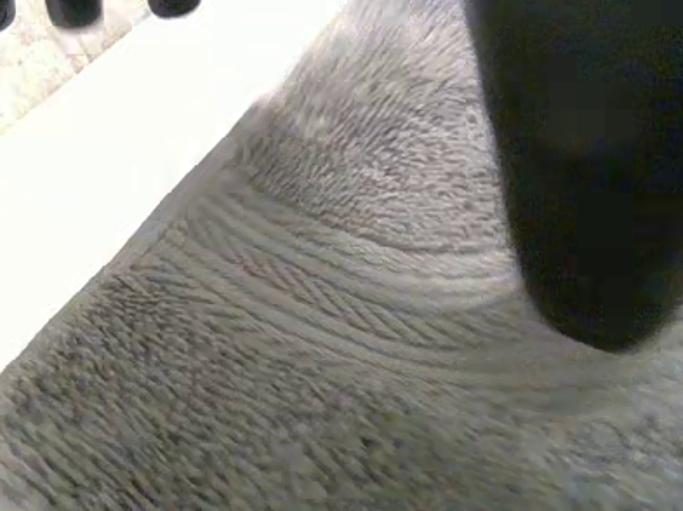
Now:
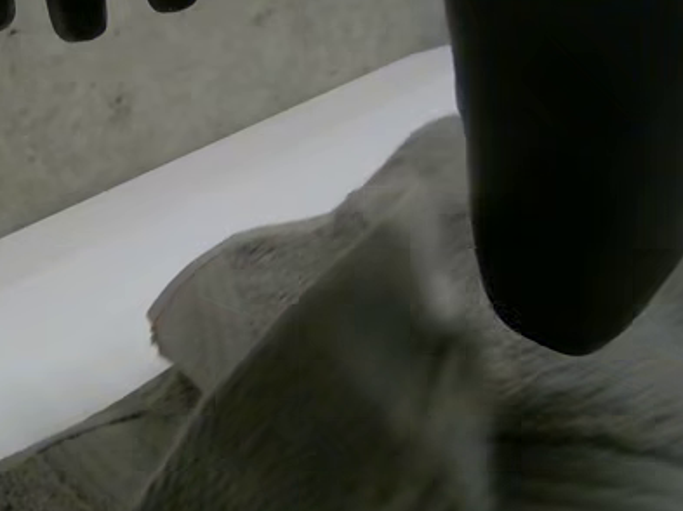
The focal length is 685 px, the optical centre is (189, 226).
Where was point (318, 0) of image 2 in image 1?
out of view
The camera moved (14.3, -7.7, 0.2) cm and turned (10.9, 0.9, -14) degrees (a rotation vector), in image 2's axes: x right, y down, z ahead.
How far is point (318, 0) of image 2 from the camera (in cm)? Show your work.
In image 1: out of view, so can't triangulate
Depth ~ 79.4 cm
